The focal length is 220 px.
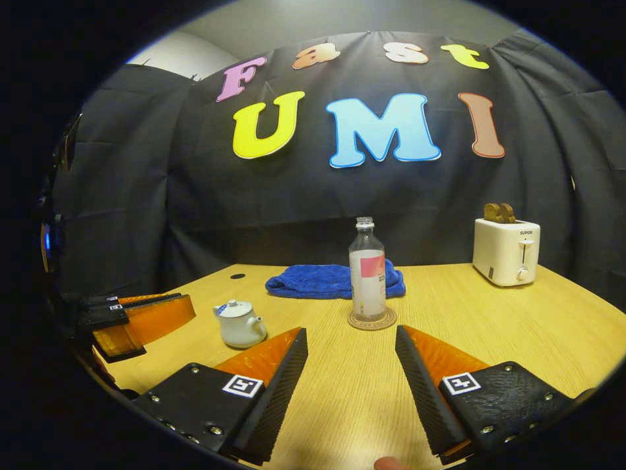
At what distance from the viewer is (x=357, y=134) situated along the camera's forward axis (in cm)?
59.3

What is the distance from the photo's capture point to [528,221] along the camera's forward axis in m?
0.39

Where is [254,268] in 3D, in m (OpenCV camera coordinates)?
(-0.223, 0.141, 0.755)

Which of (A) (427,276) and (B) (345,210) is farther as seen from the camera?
(B) (345,210)

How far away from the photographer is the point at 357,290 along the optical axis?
0.32m

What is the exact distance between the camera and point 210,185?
83.7cm

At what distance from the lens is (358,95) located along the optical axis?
0.57 m

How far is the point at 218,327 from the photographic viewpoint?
0.34 m

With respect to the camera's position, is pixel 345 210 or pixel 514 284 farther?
pixel 345 210

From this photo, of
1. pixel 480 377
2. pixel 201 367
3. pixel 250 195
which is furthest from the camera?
pixel 250 195

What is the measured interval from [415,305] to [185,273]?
910 mm

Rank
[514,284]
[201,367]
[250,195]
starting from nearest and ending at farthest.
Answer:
[201,367]
[514,284]
[250,195]

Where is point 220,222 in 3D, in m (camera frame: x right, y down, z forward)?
(-0.401, -0.060, 0.842)

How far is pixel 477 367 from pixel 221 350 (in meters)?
0.34

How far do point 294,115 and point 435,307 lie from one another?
79.0 centimetres

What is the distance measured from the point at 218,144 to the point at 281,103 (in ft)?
1.13

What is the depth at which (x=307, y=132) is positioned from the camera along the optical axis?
2.138 feet

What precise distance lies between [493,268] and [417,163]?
0.40 meters

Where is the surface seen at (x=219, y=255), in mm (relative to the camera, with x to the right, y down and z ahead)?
(-411, 95, 852)

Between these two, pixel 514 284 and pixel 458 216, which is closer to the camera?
pixel 514 284

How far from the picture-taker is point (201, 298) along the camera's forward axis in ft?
1.62

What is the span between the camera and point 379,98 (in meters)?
0.55

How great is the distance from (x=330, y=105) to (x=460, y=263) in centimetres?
74.2
